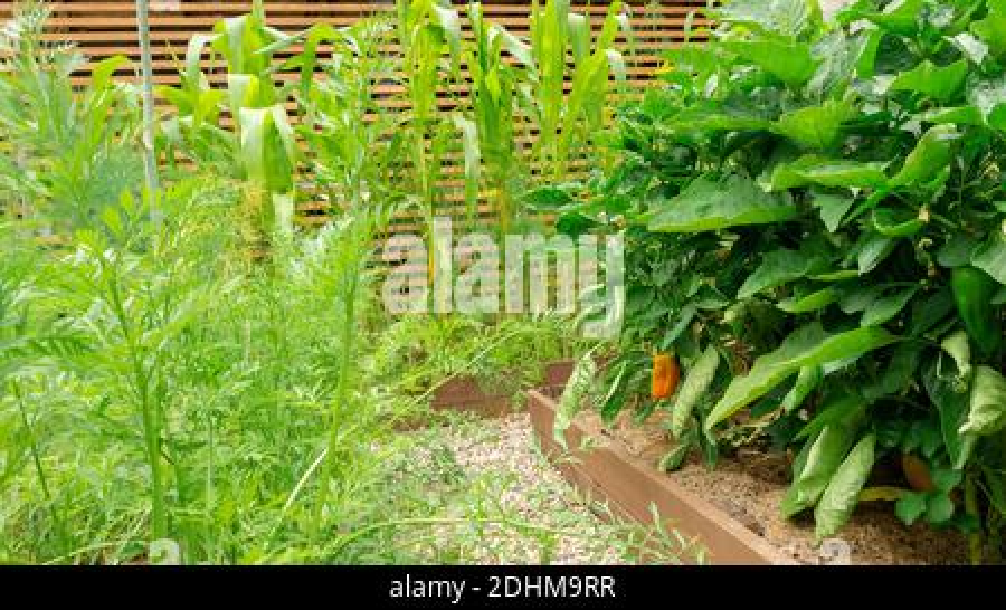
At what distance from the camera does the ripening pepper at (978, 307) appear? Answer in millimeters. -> 1506 millimeters
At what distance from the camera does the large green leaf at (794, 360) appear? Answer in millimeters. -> 1539 millimeters
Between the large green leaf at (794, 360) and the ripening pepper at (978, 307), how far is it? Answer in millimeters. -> 213 millimeters
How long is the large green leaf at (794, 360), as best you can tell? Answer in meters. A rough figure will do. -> 0.23 meters
